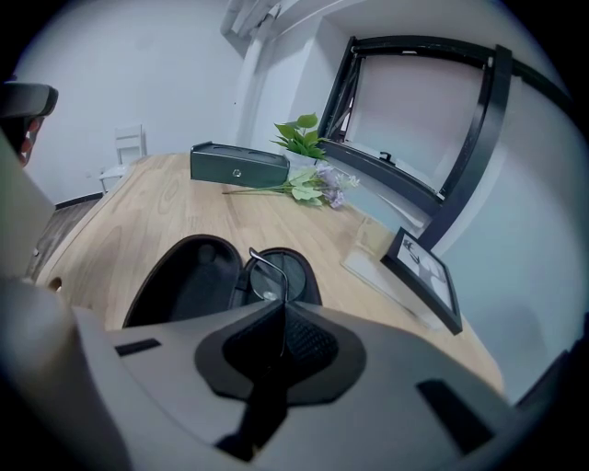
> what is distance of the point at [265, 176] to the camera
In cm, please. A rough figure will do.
32 cm.
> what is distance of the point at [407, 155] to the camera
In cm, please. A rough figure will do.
59 cm.
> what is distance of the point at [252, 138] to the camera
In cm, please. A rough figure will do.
125 cm.
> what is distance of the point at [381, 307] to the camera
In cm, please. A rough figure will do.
16 cm.
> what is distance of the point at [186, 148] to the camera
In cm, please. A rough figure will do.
127 cm.
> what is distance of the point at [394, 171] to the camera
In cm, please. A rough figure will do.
57 cm.
